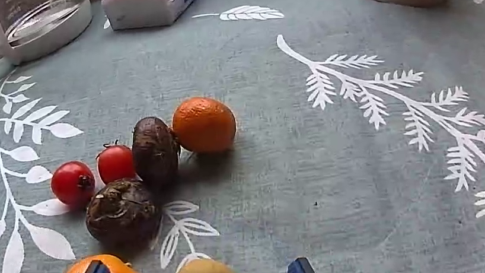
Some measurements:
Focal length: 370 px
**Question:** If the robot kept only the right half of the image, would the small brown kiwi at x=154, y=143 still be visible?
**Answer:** no

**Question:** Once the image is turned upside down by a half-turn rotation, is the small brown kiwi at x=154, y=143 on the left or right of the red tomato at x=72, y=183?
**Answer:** left

